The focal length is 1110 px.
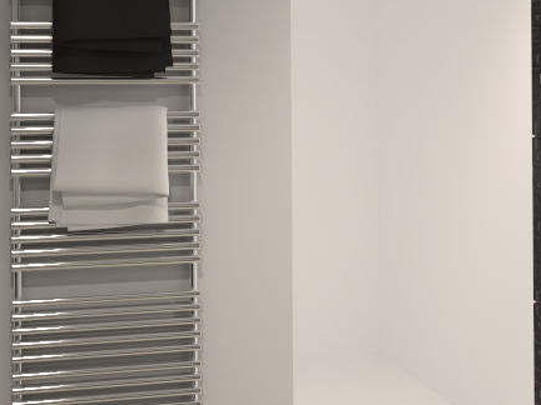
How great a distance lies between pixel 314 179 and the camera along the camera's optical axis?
6.13 m

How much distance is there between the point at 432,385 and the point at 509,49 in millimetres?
1839

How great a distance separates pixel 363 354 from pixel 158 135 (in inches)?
147

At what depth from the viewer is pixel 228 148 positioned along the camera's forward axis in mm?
2933

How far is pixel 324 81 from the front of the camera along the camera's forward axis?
6.09 metres

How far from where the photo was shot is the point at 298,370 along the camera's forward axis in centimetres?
599

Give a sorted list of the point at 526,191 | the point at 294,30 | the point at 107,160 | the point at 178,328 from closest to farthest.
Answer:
the point at 107,160 < the point at 178,328 < the point at 526,191 < the point at 294,30

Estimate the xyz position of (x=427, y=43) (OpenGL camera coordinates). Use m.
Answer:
(0.78, 0.79, -5.42)

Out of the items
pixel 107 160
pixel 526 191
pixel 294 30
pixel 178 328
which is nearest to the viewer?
pixel 107 160

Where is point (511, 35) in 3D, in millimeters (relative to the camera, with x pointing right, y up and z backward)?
(997, 689, -4524)

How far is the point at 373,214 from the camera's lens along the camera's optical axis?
6231 millimetres

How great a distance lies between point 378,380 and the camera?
577 centimetres

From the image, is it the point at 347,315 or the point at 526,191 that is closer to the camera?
the point at 526,191

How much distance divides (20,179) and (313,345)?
11.9 feet

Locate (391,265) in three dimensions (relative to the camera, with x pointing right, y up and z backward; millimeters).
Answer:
(654, -338, -6060)

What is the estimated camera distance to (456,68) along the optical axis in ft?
16.7

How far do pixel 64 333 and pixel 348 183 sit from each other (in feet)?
11.4

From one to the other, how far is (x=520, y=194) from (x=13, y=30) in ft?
8.08

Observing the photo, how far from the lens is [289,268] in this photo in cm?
301

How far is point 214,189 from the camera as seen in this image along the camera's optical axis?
2935mm

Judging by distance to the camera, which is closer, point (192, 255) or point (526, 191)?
point (192, 255)

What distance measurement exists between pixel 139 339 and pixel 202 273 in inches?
9.2

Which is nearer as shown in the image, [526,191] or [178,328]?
[178,328]
